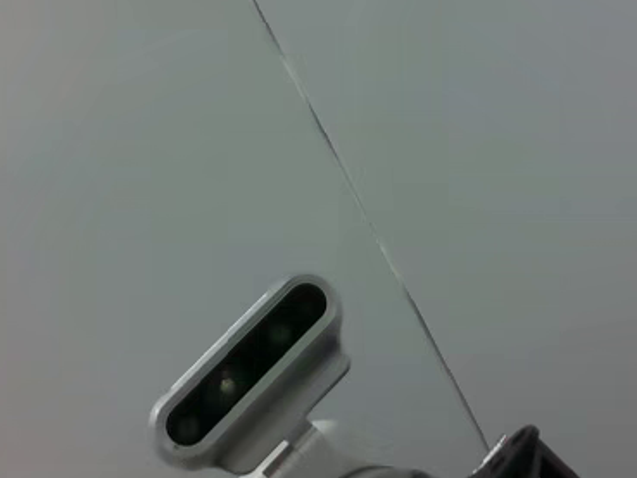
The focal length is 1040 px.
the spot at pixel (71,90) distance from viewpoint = 31.5 inches
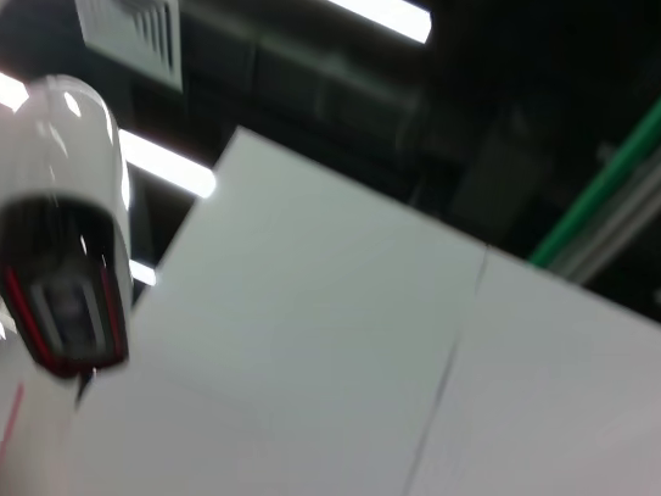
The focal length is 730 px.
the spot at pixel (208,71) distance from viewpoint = 125.6 inches
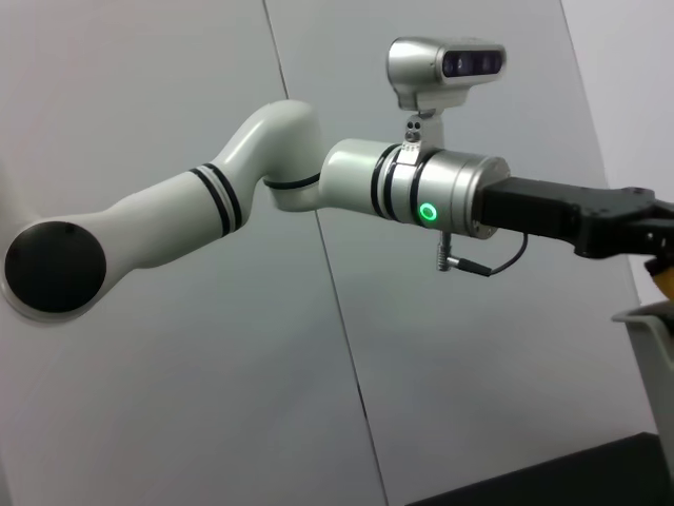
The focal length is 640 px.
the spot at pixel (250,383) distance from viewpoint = 28.8 inches
